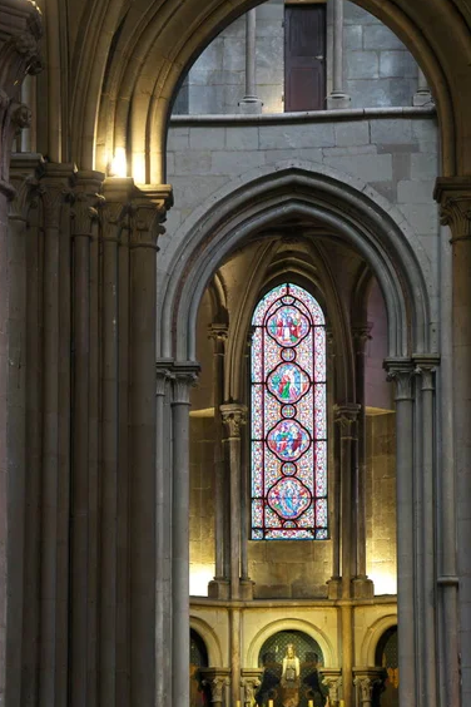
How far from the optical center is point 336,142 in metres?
27.9

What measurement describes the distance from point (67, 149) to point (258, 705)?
18.0 metres

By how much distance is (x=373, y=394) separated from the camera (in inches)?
1340

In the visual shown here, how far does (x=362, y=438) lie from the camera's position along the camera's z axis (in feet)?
111

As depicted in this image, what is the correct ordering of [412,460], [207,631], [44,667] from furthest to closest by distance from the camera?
[207,631] → [412,460] → [44,667]

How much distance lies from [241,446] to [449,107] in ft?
53.6

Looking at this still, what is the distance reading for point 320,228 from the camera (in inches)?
1217

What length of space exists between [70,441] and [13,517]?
50.7 inches

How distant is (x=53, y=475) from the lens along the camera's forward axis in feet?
52.6

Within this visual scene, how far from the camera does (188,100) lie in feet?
94.5

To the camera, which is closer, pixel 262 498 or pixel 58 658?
pixel 58 658

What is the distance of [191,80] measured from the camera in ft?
94.5

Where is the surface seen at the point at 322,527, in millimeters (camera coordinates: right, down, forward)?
(1478, 2946, 33990)

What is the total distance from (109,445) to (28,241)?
200cm

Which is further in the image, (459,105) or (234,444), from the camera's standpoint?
(234,444)

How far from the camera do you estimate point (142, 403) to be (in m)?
17.4

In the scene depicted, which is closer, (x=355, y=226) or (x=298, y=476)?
(x=355, y=226)

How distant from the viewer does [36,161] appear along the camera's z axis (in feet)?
52.3

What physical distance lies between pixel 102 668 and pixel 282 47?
1446 cm

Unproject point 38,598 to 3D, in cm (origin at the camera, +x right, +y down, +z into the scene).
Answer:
(-156, 194, 1586)

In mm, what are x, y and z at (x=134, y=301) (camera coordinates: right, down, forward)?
(-884, -456, 17547)

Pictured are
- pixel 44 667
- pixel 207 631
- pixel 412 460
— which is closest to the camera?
pixel 44 667

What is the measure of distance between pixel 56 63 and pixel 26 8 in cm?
552
